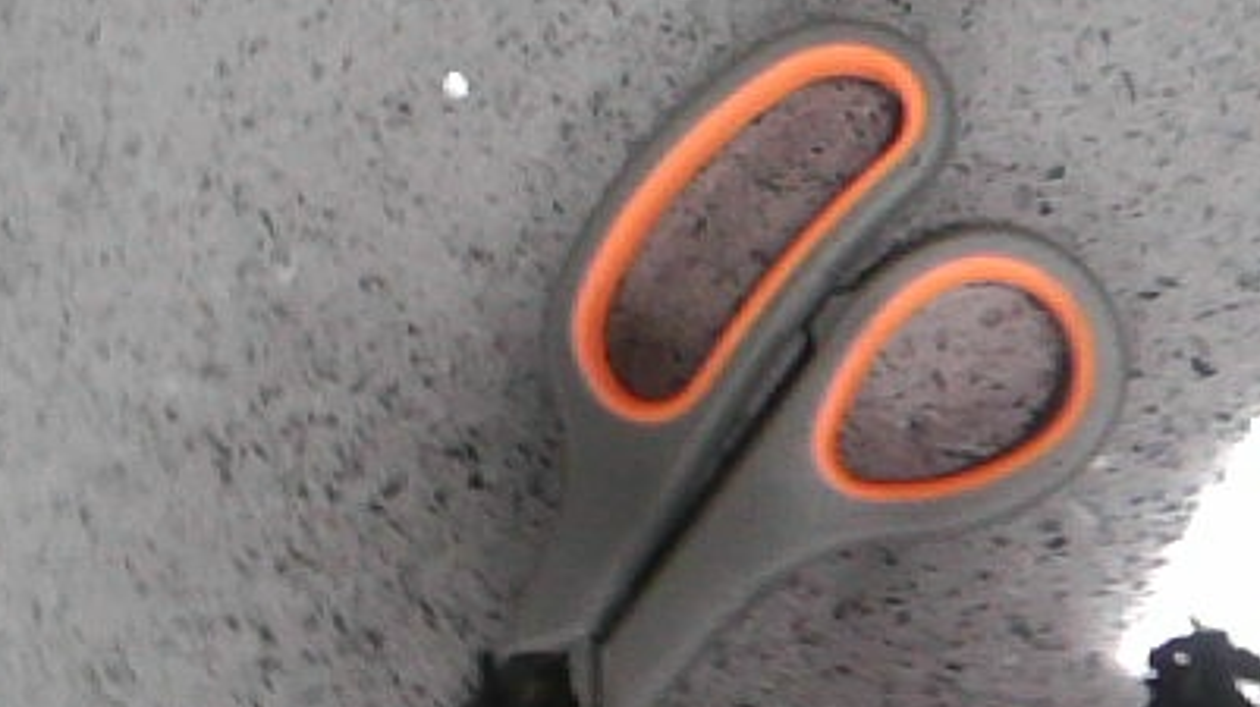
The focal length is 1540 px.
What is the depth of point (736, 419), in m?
0.226
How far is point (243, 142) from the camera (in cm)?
23.8
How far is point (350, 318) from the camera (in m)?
0.235
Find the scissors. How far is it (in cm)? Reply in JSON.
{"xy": [711, 485], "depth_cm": 22.4}
